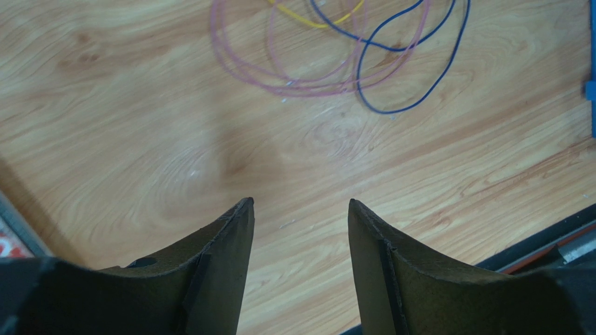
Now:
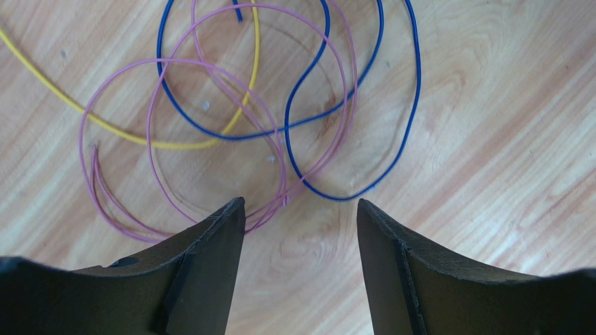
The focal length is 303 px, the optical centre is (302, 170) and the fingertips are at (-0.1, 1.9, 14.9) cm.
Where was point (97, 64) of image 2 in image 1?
out of view
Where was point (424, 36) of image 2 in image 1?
[464, 37]
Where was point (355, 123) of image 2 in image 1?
[403, 69]
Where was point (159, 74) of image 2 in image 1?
out of view
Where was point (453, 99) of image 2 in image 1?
[462, 86]
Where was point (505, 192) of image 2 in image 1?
[464, 164]
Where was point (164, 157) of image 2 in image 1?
[278, 20]
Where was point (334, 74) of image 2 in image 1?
[406, 30]
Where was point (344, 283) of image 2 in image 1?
[344, 178]
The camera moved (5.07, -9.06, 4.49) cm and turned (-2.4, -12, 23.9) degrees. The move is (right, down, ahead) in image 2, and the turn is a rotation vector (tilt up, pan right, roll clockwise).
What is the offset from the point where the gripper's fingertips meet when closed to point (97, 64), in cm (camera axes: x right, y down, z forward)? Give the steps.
Match in image 1: out of view, so can't triangulate
Estimated depth ≈ 13.6 cm
Right of the camera = (x - centre x) · depth / focal length = (97 - 302) · 13.6 / 303 = -9.2 cm
Down from the camera = (y - centre y) · depth / focal length = (64 - 170) · 13.6 / 303 = -4.8 cm
Offset = (right, down, depth) - fingertips = (-9.2, -4.8, 13.6) - (-0.1, 1.9, 14.9) = (-9.1, -6.7, -1.3) cm
Would the fingertips close on that exact spot? no
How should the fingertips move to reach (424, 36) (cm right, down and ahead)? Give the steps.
Match in image 1: (464, 37)
Lens distortion: small
Corrected for the turn = (464, 37) rotated by (2.4, 12, -23.9) degrees = (474, -74)
Parallax in y = -74 - 36 = -110 px
Pixels from centre = -74 - 170 = -244 px
Depth = (focal length · move down - pixels from centre · move ahead) / parallax = (303 · (-9.06) - (-244) · 4.49) / (-110) = (-2745.18 - (-1095.56)) / (-110) = -1649.62 / (-110) = 15.0 cm
Right of the camera = (x - centre x) · depth / focal length = (424 - 302) · 15.0 / 303 = 6.0 cm
Down from the camera = (y - centre y) · depth / focal length = (36 - 170) · 15.0 / 303 = -6.6 cm
Offset = (right, down, depth) - fingertips = (6.0, -6.6, 15.0) - (-0.1, 1.9, 14.9) = (6.1, -8.5, 0.1) cm
Would the fingertips close on that exact spot? no
